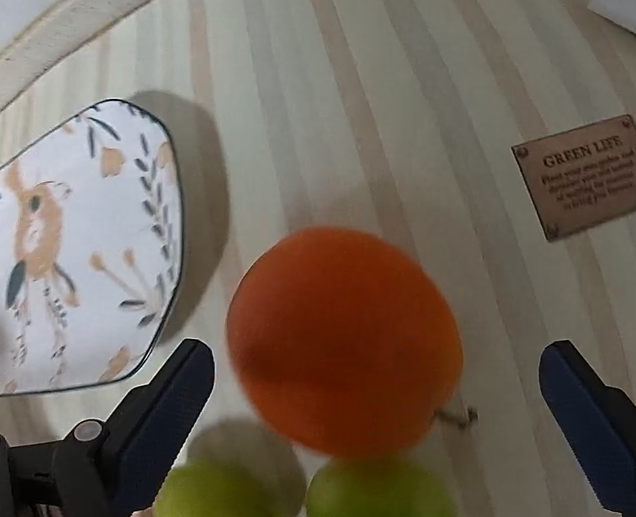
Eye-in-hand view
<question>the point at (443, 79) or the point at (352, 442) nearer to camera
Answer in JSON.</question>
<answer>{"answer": "point at (352, 442)"}</answer>
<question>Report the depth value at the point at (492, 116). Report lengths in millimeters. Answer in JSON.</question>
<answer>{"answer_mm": 178}</answer>
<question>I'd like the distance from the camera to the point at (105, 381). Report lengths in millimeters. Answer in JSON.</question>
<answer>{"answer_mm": 183}</answer>
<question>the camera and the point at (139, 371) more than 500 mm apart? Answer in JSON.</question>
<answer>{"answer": false}</answer>
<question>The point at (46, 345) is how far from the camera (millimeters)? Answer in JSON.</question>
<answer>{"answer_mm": 222}</answer>
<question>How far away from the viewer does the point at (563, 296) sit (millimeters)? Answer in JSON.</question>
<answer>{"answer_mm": 160}</answer>
